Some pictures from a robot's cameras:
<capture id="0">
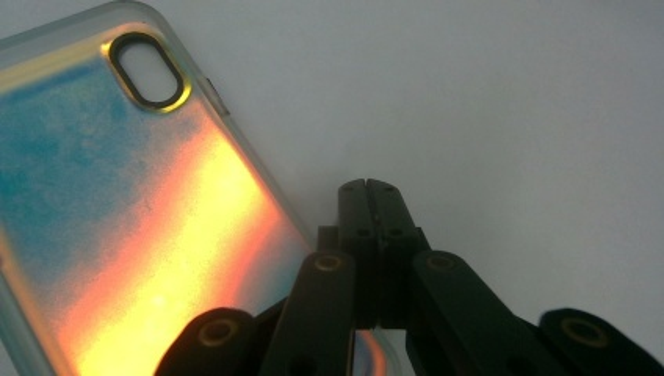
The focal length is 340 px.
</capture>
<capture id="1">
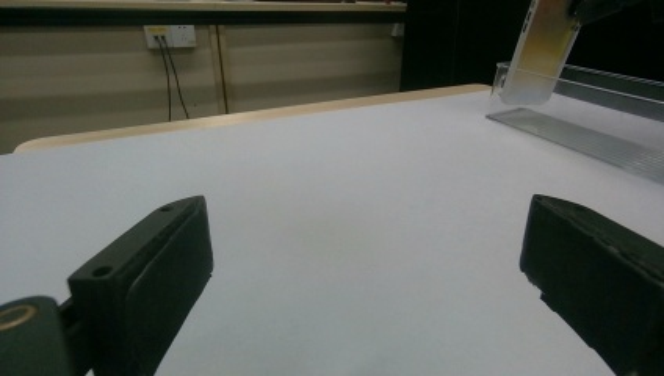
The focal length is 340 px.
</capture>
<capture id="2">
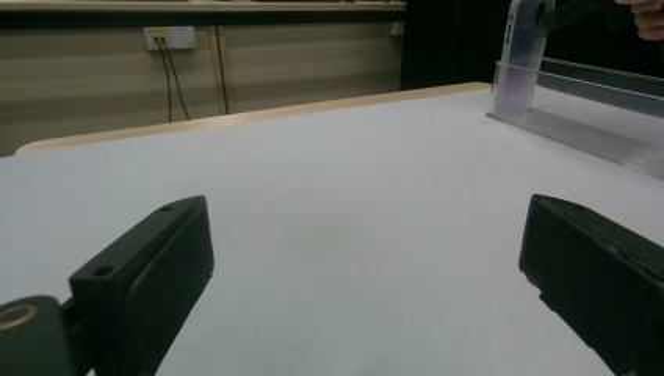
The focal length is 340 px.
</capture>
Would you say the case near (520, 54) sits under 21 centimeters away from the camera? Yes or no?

no

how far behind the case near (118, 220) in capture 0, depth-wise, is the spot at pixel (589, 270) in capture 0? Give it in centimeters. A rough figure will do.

3

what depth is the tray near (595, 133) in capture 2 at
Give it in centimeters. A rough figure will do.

36

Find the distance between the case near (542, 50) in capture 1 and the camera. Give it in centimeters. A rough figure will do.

43

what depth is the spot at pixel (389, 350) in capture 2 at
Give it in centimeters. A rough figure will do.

17

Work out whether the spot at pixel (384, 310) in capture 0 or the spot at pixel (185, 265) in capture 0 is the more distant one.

spot at pixel (185, 265) in capture 0

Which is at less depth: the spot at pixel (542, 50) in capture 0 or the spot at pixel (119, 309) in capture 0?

spot at pixel (119, 309) in capture 0

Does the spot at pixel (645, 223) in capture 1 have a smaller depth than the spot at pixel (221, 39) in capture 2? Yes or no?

yes

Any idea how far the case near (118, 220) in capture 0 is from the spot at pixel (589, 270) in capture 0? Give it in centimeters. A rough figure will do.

16

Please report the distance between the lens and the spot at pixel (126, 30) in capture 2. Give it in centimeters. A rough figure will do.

115

